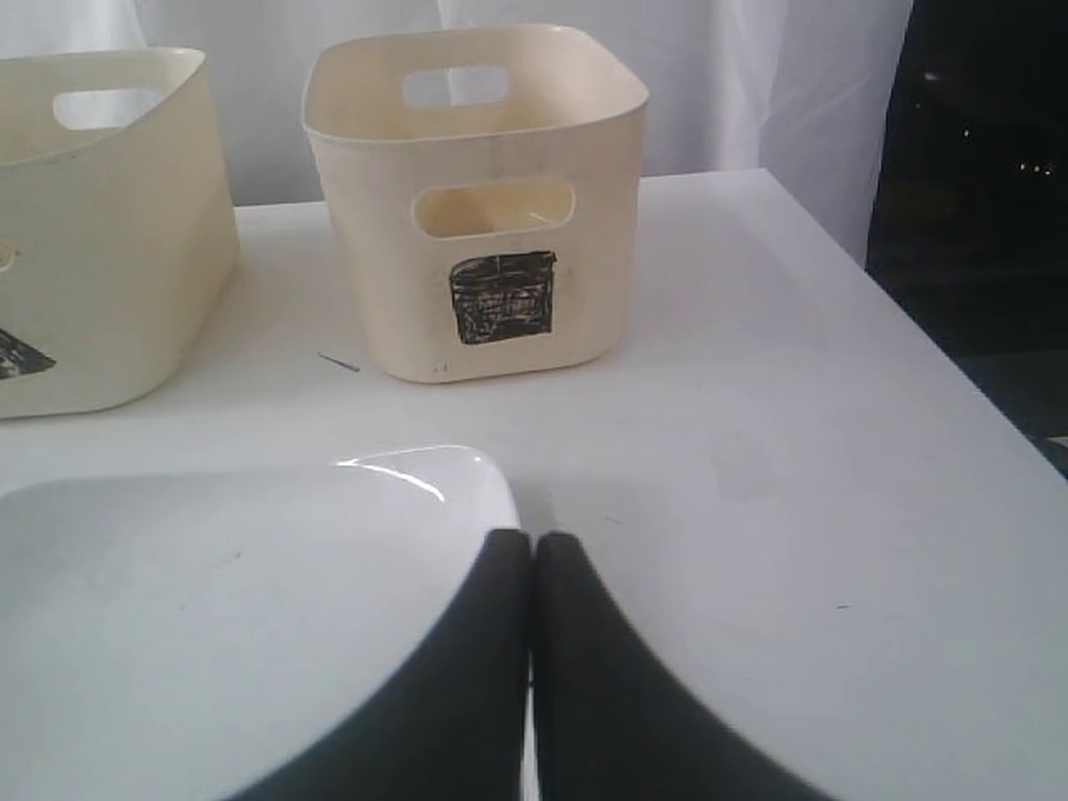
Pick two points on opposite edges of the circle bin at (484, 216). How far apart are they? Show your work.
Actual size ≈ 15.1 cm
Edge pixels: (330, 215), (636, 190)
Size in pixels = √((636 − 330)² + (215 − 190)²) = 307 px
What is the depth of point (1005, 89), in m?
1.67
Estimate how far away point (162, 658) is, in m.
0.32
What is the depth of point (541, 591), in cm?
9.8
